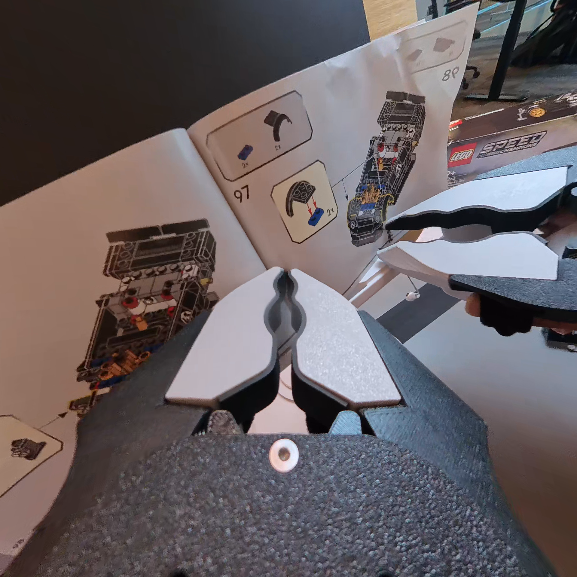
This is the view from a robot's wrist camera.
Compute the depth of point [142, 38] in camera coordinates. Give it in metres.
about 0.095 m
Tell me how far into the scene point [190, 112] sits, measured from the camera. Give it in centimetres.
about 10.7 cm
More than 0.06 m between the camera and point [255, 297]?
yes
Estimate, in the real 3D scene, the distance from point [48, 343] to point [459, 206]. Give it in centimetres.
about 22.0 cm
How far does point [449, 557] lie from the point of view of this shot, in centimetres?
about 3.8 cm
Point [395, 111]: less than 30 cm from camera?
yes
